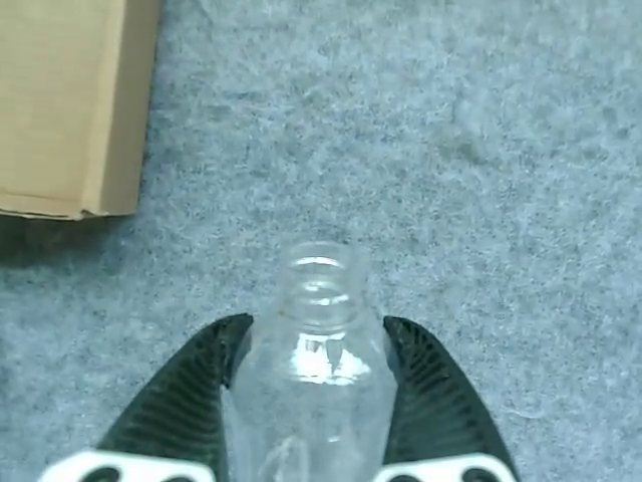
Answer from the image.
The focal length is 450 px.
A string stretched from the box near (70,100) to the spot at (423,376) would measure 16 cm.
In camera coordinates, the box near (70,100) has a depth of 17 cm.
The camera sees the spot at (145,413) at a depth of 8 cm.
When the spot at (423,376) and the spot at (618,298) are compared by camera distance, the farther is the spot at (618,298).
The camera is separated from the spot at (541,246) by 19 cm.
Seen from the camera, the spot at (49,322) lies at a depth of 17 cm.
